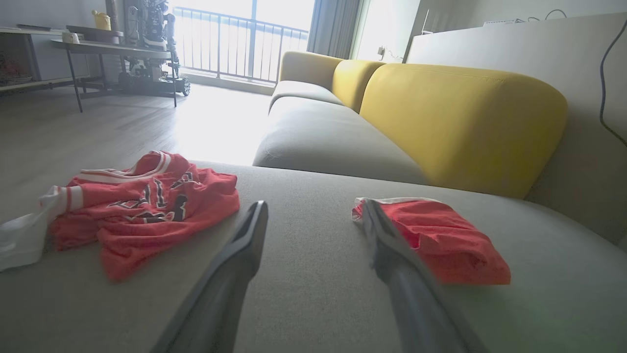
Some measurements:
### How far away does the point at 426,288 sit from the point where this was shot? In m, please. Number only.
0.063

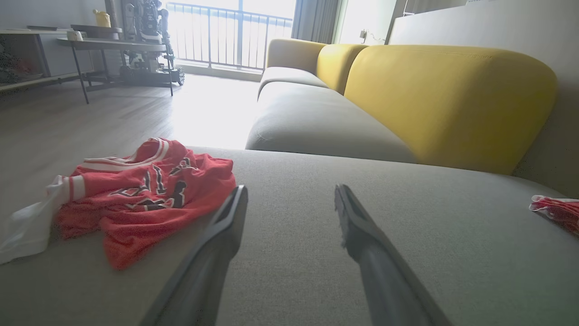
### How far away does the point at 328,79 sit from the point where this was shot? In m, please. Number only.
1.913

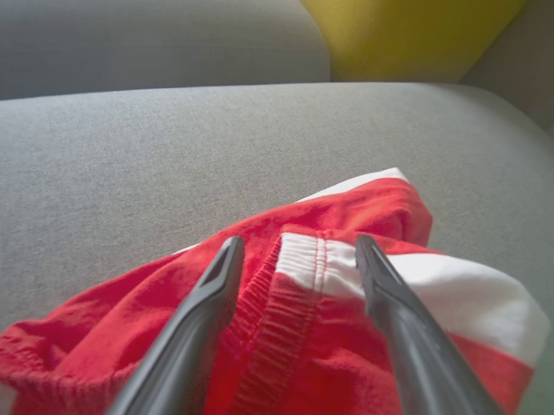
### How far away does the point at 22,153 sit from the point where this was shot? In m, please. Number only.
0.192

